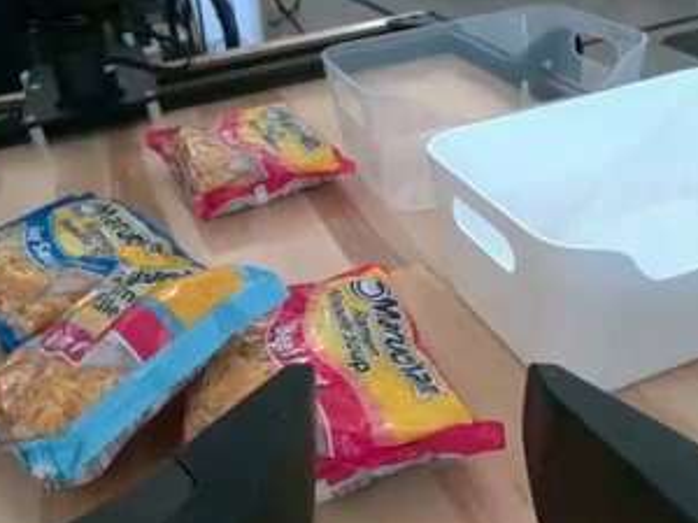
The depth of the point at x=431, y=387 is 29.2 cm.
Relative to the camera, the point at x=447, y=175 sits at a depth of 35.2 cm.
Ranking the point at x=664, y=268 and the point at x=333, y=159 by depth, the farther comes out as the point at x=333, y=159.
The camera sees the point at x=371, y=161 at a depth of 50.7 cm.
The picture puts the point at x=289, y=393 at a depth of 9.3 cm.
From the lens, the point at x=105, y=289 is about 32.6 cm away.
A straight line from the point at x=431, y=387 to the point at x=333, y=159 would be 27.1 cm long.
